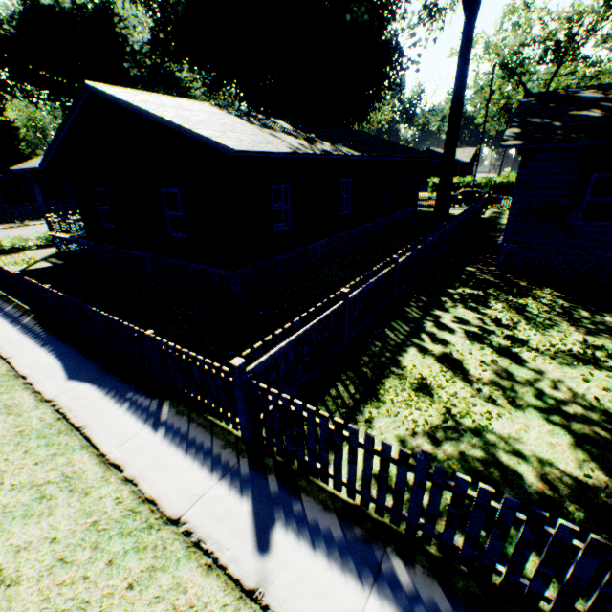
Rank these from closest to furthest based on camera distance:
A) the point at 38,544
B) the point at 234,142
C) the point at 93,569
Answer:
the point at 93,569 < the point at 38,544 < the point at 234,142

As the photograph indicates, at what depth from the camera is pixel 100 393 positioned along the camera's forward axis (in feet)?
19.7

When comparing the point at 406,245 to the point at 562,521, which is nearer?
the point at 562,521

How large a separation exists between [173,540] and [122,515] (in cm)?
81

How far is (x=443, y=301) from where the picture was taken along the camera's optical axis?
9812mm

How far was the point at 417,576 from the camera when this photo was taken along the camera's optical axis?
3.18 m

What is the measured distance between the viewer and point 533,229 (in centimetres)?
1127

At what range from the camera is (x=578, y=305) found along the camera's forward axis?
364 inches

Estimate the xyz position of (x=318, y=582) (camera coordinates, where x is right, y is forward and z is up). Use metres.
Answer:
(0.13, 3.15, -2.85)

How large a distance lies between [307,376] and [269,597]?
3.28 m

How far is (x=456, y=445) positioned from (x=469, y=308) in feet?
18.1

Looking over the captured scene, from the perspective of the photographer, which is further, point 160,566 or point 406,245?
point 406,245

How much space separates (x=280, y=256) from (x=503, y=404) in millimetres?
8256

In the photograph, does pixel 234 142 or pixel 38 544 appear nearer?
pixel 38 544

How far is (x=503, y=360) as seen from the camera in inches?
266

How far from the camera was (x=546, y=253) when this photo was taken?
37.3 ft

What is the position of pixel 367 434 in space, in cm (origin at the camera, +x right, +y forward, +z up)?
(68, 339, -142)

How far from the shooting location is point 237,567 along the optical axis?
329cm

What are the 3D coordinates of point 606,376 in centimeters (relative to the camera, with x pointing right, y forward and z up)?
(604, 614, -141)

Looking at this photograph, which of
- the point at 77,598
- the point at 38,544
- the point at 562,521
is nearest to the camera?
the point at 562,521

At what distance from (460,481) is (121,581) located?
11.9 ft

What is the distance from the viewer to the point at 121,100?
902cm

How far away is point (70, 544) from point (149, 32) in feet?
132
